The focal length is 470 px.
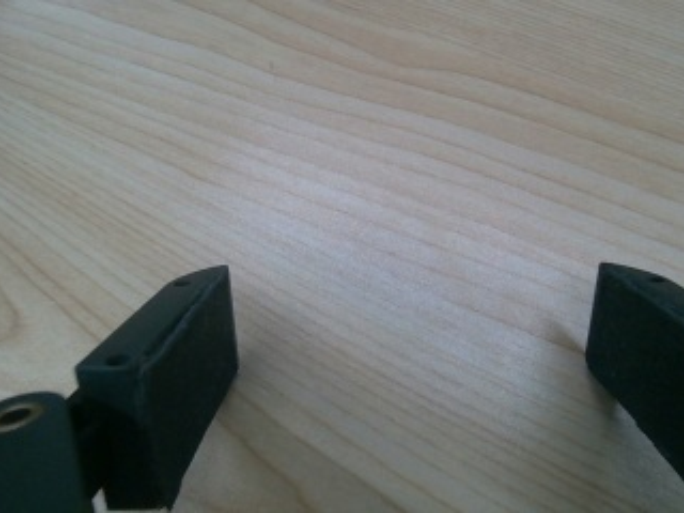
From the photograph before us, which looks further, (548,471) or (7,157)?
(7,157)

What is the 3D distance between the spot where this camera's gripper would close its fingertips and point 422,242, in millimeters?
16

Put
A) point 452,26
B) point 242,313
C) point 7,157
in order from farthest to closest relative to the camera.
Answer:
point 452,26 > point 7,157 > point 242,313

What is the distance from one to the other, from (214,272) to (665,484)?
0.336ft

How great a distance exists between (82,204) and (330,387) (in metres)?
0.087

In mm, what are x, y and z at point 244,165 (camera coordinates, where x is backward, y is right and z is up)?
(-137, -28, 26)

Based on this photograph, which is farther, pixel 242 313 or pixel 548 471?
pixel 242 313

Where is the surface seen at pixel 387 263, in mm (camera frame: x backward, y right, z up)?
(-120, 12, -2)

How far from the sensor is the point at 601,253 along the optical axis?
0.118m

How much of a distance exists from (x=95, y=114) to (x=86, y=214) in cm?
3.7

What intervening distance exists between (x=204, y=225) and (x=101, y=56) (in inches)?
3.18

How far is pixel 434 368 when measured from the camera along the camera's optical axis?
10.7 centimetres

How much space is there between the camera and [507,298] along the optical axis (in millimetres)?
114

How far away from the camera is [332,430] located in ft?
0.336

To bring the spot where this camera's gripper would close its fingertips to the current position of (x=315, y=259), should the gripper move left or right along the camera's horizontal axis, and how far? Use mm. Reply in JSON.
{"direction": "left", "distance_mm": 23}

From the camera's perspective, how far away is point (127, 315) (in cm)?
11.9

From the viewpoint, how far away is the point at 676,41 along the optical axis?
155 mm

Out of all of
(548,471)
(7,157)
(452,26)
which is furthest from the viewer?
(452,26)

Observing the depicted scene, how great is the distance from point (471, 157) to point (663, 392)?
8.3 cm

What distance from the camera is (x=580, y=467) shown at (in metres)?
0.096

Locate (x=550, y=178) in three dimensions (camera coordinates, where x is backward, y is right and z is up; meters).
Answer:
(-0.130, 0.060, 0.023)

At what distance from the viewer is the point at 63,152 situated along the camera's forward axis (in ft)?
0.468

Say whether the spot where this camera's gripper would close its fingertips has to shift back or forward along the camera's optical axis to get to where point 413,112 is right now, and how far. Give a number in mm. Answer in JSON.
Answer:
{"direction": "forward", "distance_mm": 32}

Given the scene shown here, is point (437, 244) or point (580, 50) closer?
point (437, 244)

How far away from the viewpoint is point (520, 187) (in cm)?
12.9

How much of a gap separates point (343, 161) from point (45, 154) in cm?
8.8

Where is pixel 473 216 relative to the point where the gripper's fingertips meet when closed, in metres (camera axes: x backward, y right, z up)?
(-0.014, 0.020, 0.017)
